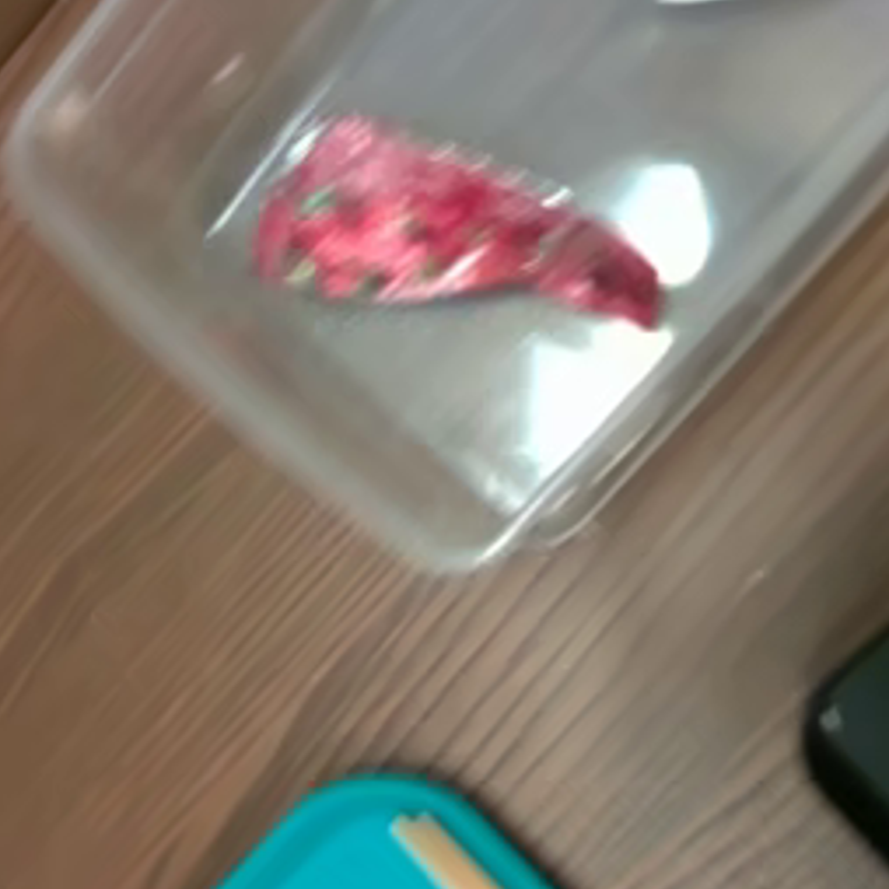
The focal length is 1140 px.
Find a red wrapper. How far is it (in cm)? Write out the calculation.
Pixel: (404, 222)
Opposite edges: (276, 186), (661, 306)
Apparent size = sqrt((661 - 276)**2 + (306 - 186)**2) = 403 px
True size ~ 13.2 cm
Distance = focal length * true size / apparent size = 1140 * 13.2 / 403 = 37.3 cm
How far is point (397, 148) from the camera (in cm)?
36.9
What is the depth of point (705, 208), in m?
0.379
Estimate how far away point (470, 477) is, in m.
0.391
